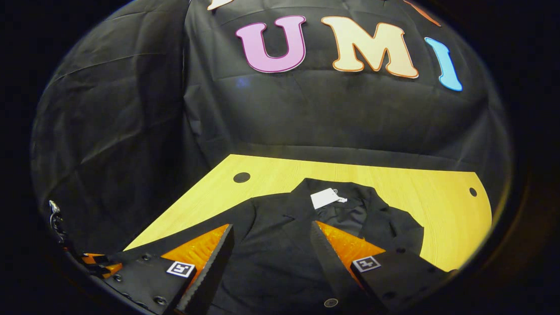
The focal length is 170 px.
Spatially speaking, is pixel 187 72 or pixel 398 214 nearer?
pixel 398 214

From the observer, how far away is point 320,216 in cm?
32.2

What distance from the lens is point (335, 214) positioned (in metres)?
0.321

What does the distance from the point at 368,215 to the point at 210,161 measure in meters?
0.986

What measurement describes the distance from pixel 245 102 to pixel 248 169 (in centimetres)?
43.0

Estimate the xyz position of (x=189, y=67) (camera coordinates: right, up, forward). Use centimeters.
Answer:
(-50.3, 61.6, 72.2)

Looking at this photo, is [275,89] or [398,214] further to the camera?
[275,89]

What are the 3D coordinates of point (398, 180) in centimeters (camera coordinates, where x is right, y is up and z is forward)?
(35.4, -6.6, 39.8)

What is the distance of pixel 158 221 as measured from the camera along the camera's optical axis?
0.323 m

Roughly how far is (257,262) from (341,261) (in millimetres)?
219

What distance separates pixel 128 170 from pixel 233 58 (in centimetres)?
80.4

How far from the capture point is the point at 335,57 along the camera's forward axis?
0.535 meters

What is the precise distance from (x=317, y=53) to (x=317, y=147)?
48.5 centimetres

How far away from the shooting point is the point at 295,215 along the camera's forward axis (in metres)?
0.333

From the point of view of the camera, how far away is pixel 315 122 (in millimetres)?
715

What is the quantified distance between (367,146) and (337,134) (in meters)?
0.155

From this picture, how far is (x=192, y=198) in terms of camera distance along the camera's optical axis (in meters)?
0.417

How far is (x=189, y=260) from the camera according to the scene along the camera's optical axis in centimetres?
6.9

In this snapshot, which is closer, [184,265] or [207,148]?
[184,265]

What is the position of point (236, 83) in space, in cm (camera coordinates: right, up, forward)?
(-20.6, 42.1, 72.8)

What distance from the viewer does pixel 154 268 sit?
0.046 meters

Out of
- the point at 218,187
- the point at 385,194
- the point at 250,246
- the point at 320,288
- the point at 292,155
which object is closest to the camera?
the point at 320,288

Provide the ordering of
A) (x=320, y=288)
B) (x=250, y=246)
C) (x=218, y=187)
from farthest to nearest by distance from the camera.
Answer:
(x=218, y=187)
(x=250, y=246)
(x=320, y=288)
